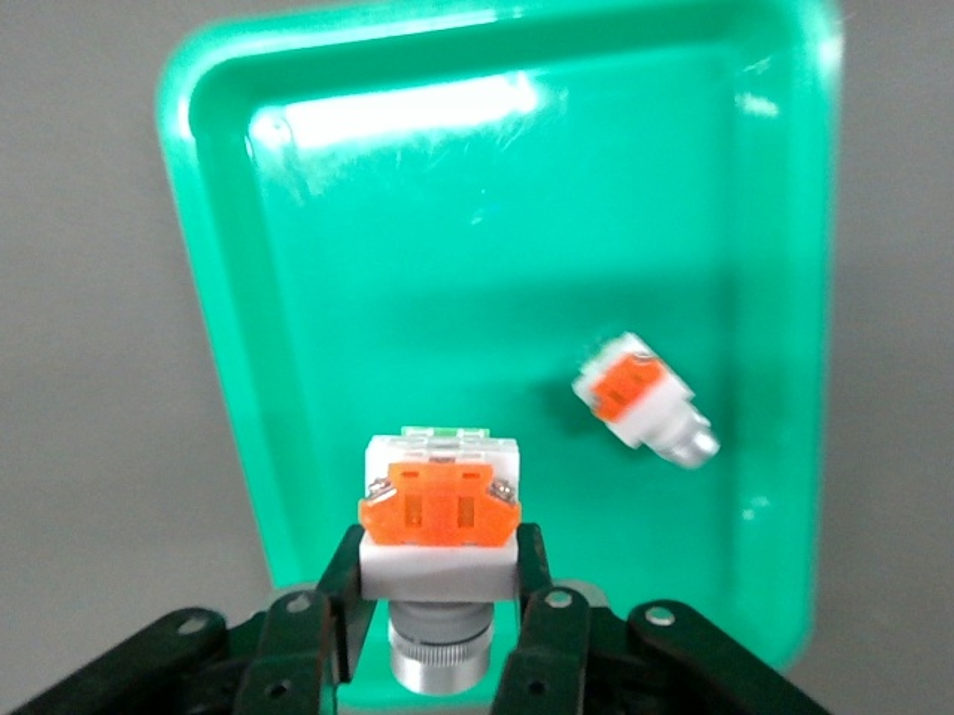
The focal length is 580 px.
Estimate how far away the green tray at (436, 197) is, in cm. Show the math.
True span ≈ 26.7 cm
Opposite edges: (202, 304), (824, 334)
Apparent span = sqrt((824 - 202)^2 + (334 - 304)^2) = 623 px
Distance = focal length * true span / apparent span = 580 * 26.7 / 623 = 24.9 cm
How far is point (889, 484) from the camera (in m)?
0.295
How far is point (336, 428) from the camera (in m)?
0.293
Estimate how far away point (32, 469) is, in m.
0.304
